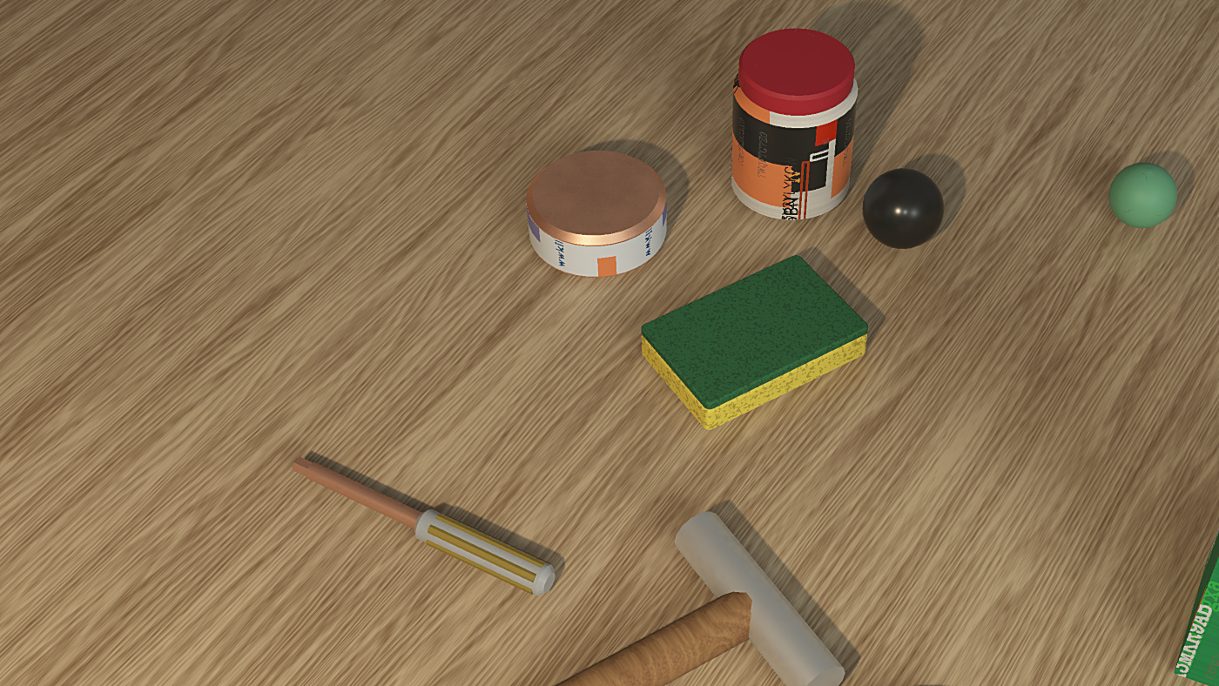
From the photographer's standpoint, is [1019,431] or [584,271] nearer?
[1019,431]

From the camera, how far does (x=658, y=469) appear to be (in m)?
0.929

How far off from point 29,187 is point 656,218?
41.4 centimetres

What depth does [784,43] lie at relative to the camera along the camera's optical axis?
3.351 feet

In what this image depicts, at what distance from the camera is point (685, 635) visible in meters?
0.826

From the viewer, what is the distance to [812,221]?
105.9 centimetres

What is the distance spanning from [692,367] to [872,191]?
6.62 inches

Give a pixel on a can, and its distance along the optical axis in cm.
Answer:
[596, 213], 101.9 cm

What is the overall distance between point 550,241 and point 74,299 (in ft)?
0.957

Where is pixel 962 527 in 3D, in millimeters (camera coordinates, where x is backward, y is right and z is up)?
(-896, 185, -97)

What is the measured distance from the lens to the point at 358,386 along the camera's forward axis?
0.977 meters

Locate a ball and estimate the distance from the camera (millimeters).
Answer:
(903, 208), 1004 millimeters

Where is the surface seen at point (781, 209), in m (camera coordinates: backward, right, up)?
(-1.046, 0.105, 0.082)

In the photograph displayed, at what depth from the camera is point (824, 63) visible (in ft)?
3.304

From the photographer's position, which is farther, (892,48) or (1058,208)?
(892,48)

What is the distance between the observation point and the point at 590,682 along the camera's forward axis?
0.809 m

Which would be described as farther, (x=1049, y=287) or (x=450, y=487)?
(x=1049, y=287)

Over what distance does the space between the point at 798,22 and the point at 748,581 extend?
1.631 feet

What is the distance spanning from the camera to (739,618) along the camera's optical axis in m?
0.834
